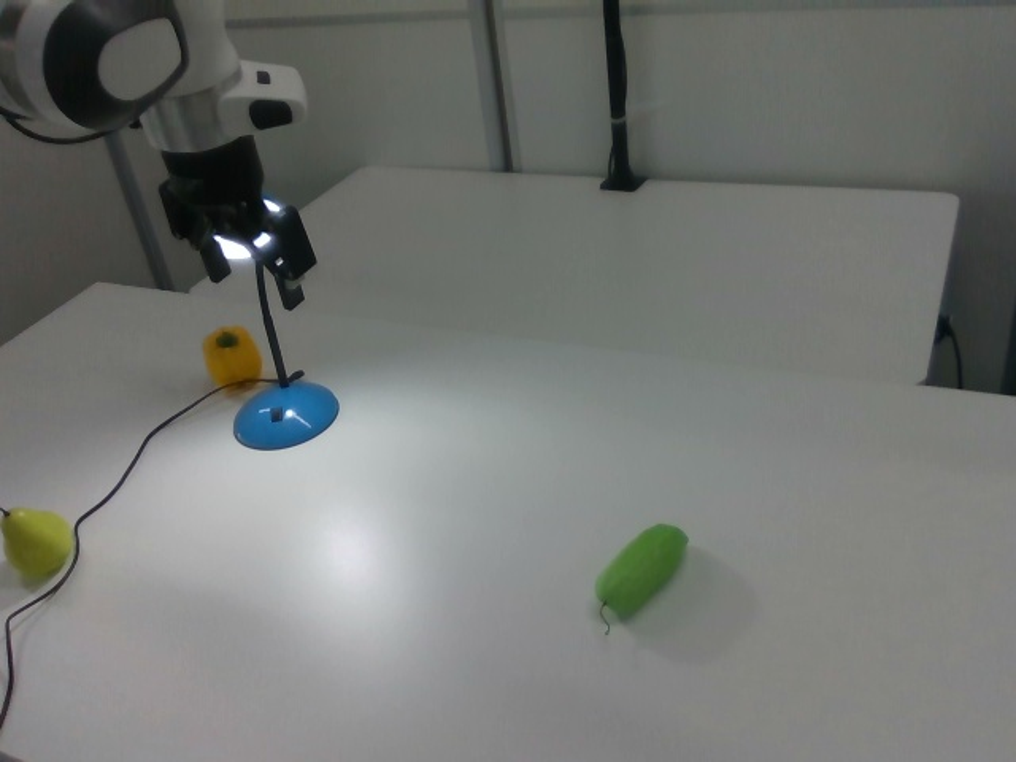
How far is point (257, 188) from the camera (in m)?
0.811
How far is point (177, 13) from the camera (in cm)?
68.2
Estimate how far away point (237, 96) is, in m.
0.741
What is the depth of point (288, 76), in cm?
77.9
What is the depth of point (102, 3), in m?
0.627
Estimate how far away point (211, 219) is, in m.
0.837
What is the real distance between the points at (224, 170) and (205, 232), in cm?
9.2
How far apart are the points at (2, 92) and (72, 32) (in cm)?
7.6
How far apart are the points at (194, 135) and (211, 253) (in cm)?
17.2
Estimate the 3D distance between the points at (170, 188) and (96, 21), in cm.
24.4
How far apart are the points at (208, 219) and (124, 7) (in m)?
0.226
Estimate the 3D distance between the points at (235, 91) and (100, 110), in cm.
12.5
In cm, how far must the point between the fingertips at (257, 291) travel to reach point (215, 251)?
5.4
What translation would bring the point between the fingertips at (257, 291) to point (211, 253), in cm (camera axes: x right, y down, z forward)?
-4.2, -3.5, -0.4
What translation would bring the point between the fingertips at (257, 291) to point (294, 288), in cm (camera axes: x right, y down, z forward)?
4.4, 0.1, -4.2
